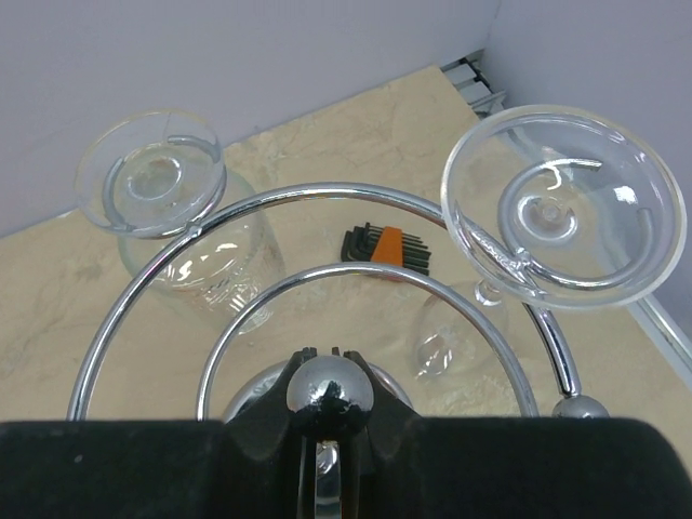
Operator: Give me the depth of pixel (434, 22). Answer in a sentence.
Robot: The camera is separated from pixel (434, 22) by 0.462 m.
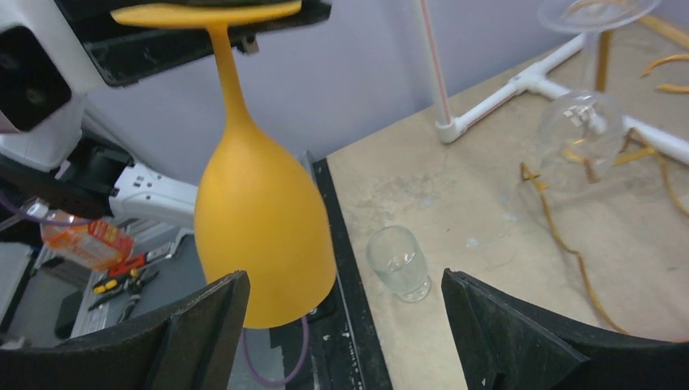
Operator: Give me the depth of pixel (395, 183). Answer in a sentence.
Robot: The camera is separated from pixel (395, 183) by 0.660 m.
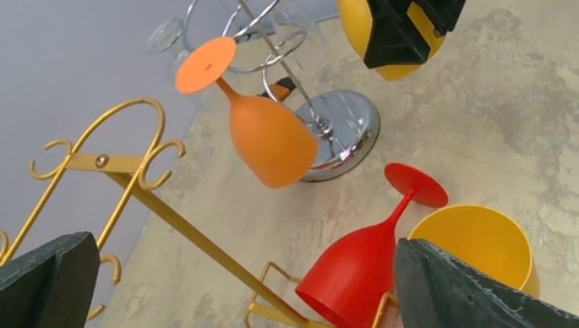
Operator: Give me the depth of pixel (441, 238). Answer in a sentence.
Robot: The camera is separated from pixel (441, 238) by 0.391 m.
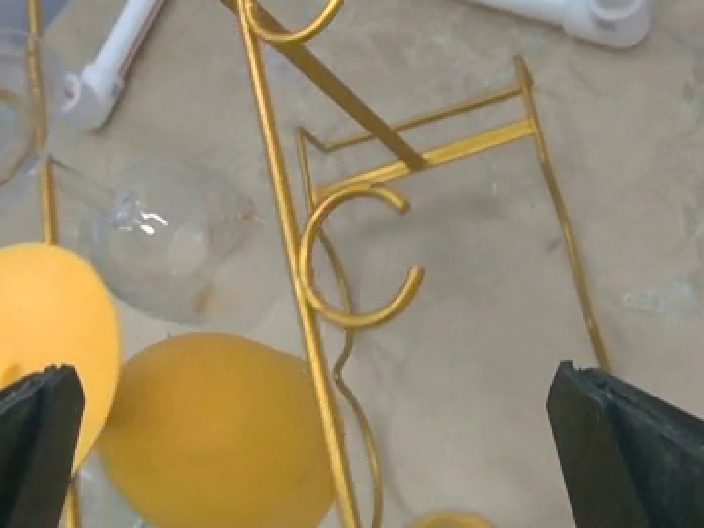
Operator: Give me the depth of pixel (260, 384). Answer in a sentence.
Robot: The camera is separated from pixel (260, 384) by 0.319 m.
